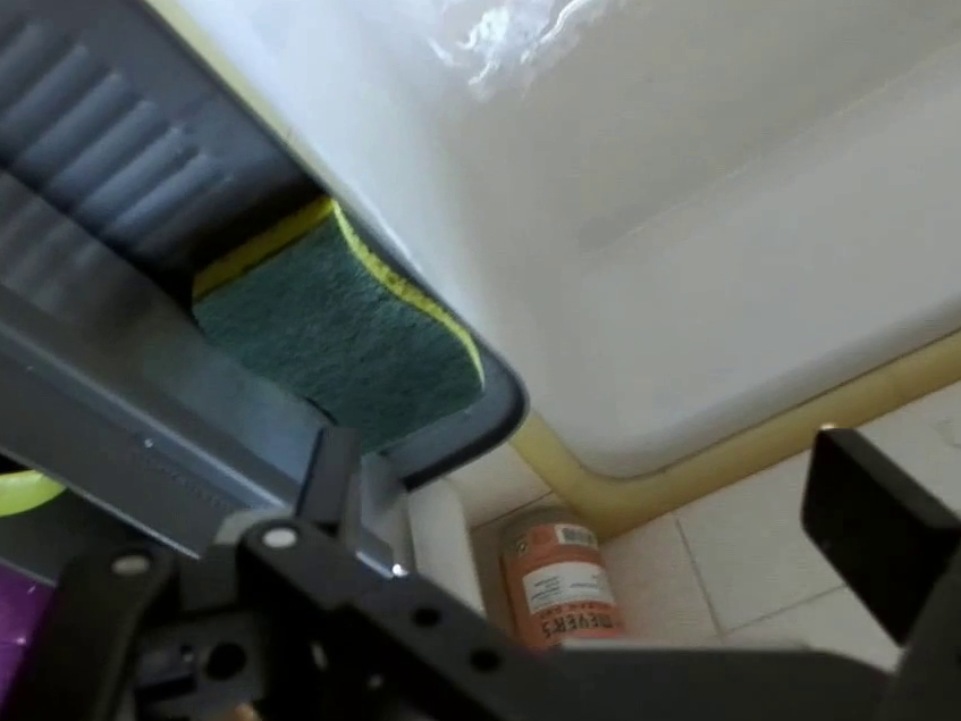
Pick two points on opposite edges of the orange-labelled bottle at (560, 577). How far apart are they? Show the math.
Real size ≈ 6.8 cm
Edges: (504, 592), (604, 566)
Size in pixels = √((604 − 504)² + (592 − 566)²) = 103 px
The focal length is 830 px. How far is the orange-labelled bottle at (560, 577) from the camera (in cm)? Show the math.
Distance = focal length × real size ÷ size in pixels = 830 × 6.8 ÷ 103 = 54.8 cm
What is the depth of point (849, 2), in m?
0.522
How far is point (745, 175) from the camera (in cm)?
60.1
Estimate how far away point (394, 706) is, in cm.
9.8
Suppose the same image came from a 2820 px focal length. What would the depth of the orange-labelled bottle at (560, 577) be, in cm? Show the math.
Distance = focal length × real size ÷ size in pixels = 2820 × 6.8 ÷ 103 = 186.2 cm
